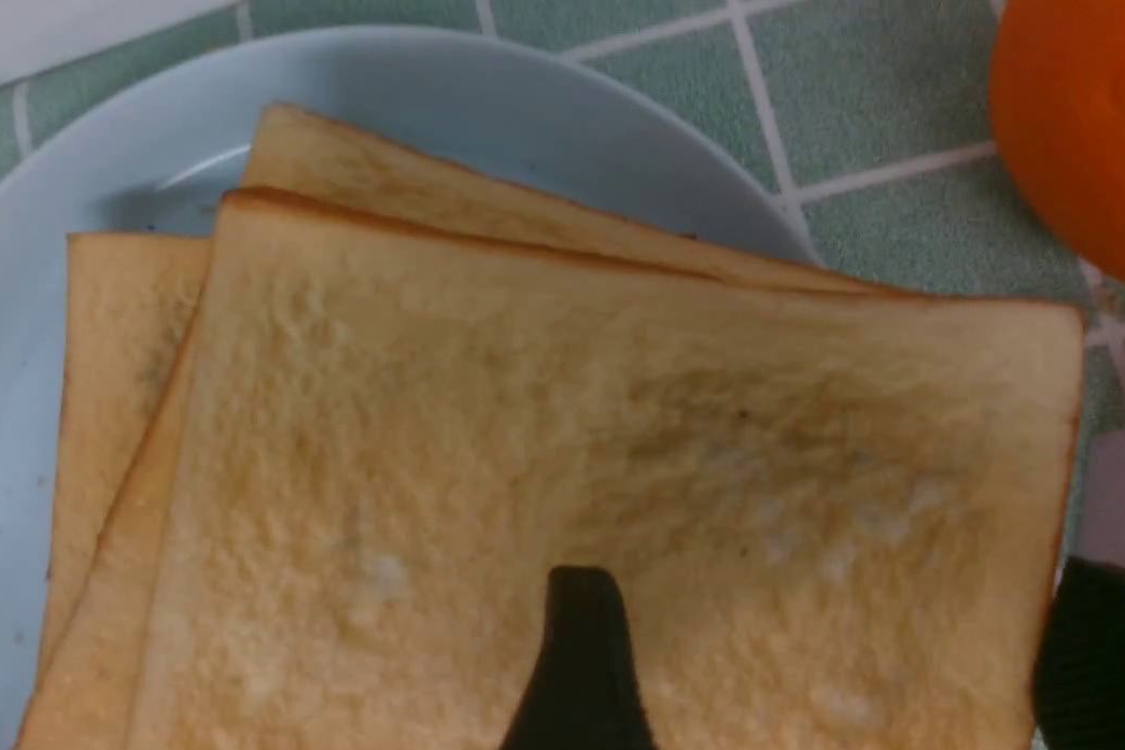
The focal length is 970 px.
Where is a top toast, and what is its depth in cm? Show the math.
Position in the image: (516, 409)
Edge pixels: (178, 478), (1046, 604)
Apparent size = √((1046 − 178)² + (604 − 478)²) = 877 px
True size ≈ 11.8 cm
Depth = focal length × true size ÷ apparent size = 970 × 11.8 ÷ 877 = 13.1 cm
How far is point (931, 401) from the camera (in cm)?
12.7
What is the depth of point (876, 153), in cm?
20.3
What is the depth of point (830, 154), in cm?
20.4
